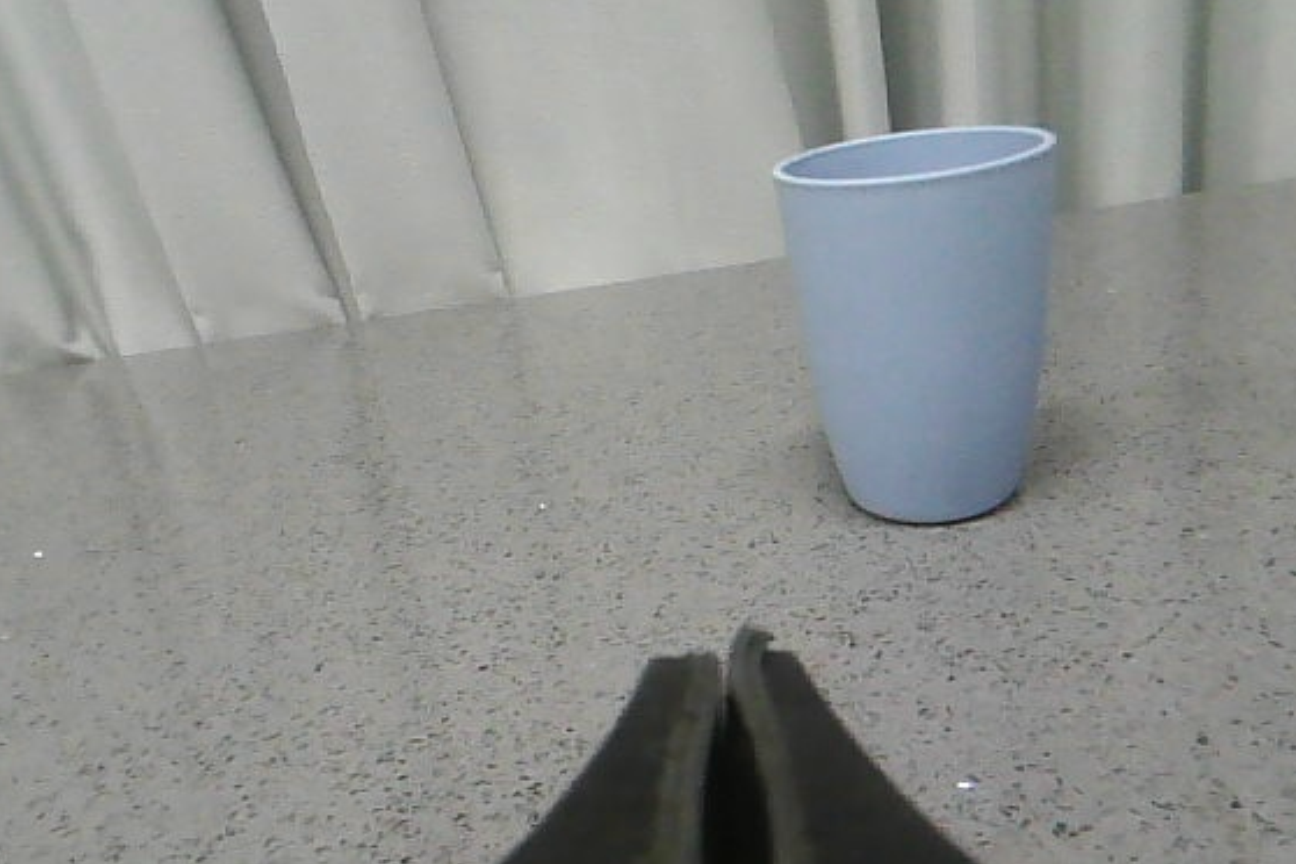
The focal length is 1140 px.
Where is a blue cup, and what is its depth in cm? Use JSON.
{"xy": [916, 231], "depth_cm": 29.2}
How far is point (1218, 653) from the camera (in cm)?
26.3
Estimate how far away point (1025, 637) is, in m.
0.279
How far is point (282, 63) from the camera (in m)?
0.596
